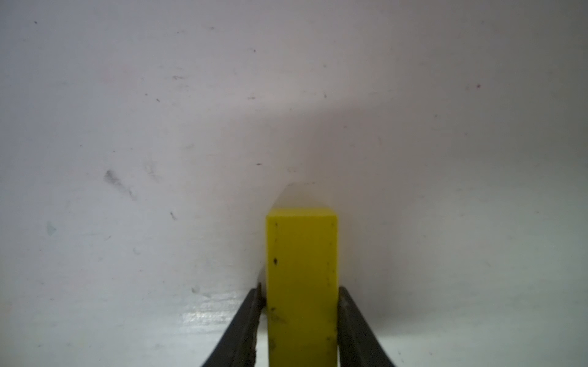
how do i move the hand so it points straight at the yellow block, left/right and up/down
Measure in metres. 0.003 meters to the right, 0.023 meters up
